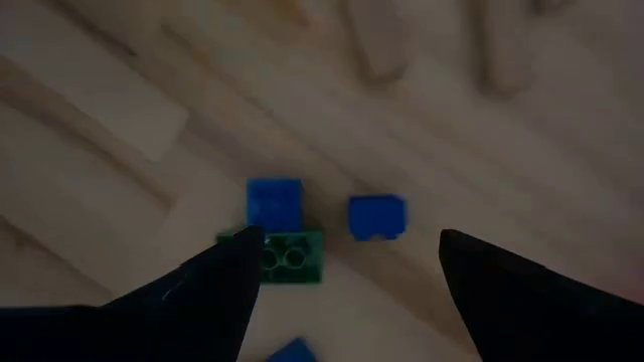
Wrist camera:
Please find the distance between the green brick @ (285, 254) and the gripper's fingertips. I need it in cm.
10.0
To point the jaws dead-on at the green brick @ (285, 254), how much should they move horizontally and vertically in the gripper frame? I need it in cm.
3.5 left / 5.6 down
